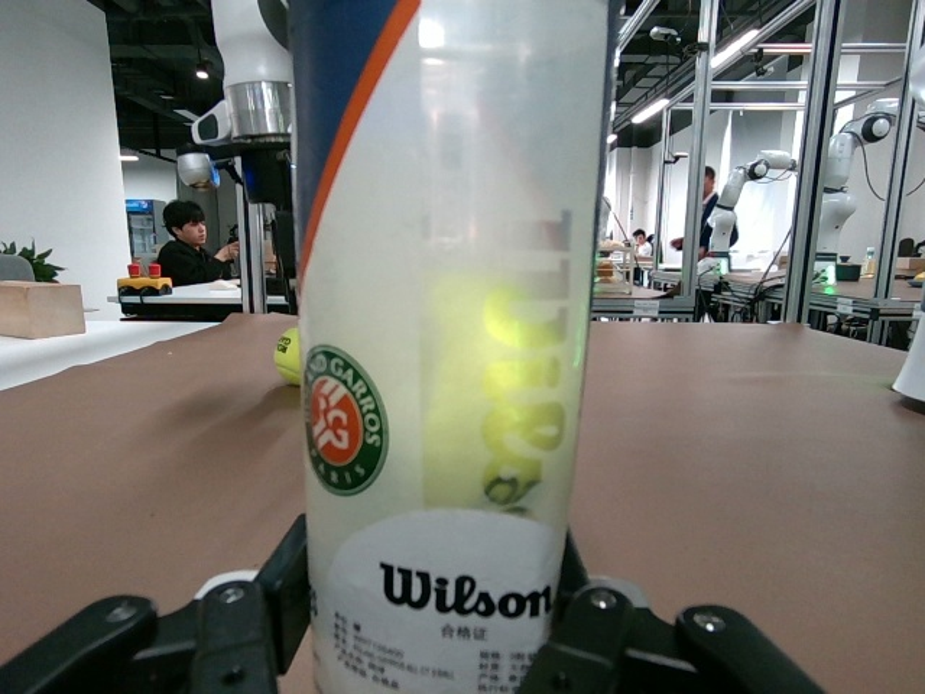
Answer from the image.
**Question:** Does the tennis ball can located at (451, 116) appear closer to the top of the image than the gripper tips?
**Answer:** yes

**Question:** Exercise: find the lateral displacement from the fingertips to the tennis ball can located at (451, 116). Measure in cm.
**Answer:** right: 0.8 cm

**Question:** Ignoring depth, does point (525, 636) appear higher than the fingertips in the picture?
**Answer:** no

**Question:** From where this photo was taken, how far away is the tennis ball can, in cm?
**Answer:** about 8.6 cm

